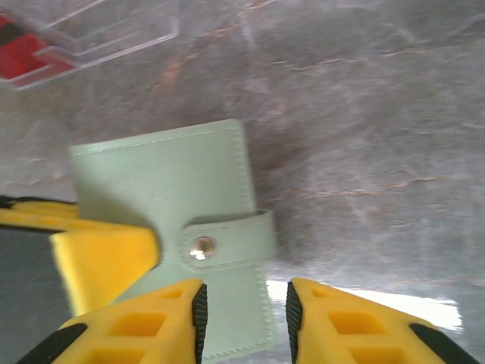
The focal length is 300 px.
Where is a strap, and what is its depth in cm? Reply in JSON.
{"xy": [245, 242], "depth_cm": 13.1}
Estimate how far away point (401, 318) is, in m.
0.065
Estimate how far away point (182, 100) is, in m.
0.200
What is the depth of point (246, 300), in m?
0.134
